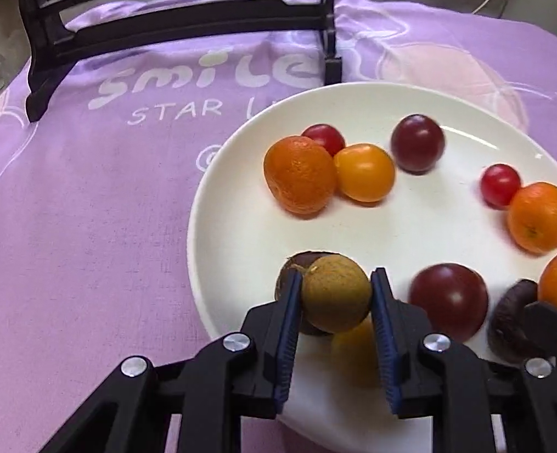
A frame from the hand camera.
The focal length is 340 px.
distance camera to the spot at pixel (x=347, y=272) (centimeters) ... 10.8
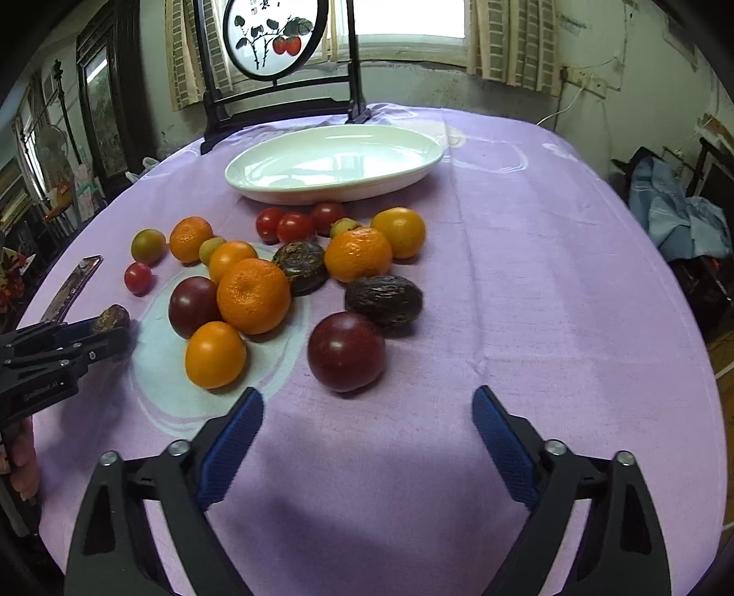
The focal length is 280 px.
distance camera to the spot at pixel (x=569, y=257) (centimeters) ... 19.6
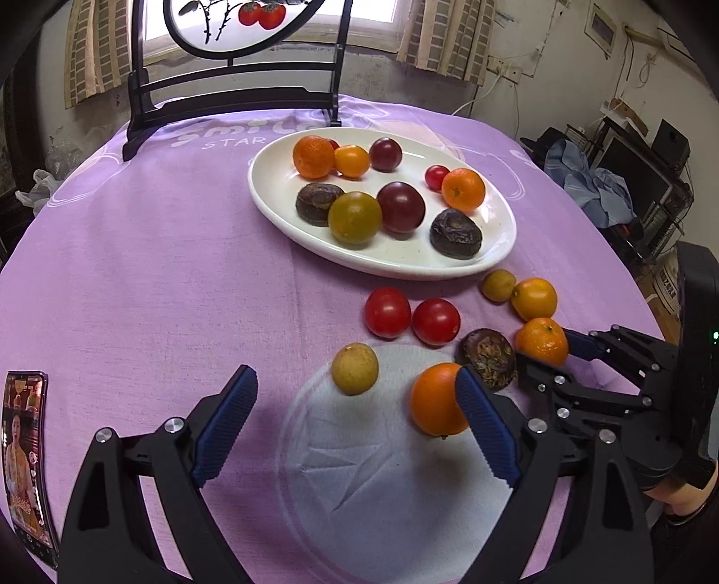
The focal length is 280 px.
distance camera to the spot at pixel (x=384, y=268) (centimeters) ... 15.8
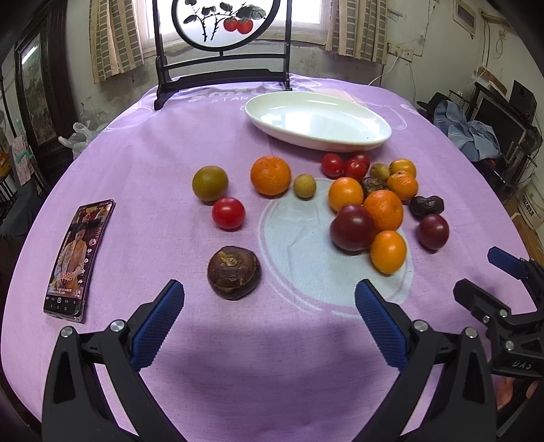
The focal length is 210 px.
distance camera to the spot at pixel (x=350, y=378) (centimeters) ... 11.2
